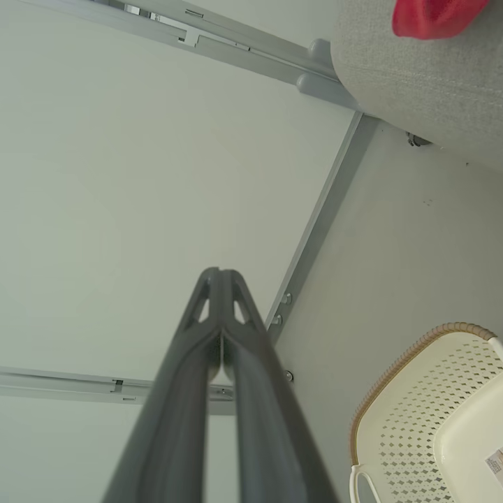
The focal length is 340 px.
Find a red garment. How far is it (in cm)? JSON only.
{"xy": [429, 19], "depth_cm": 18.0}
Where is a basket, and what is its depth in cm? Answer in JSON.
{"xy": [481, 428], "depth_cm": 46.1}
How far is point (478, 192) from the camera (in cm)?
53.4
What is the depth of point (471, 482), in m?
0.458
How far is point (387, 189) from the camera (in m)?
0.735
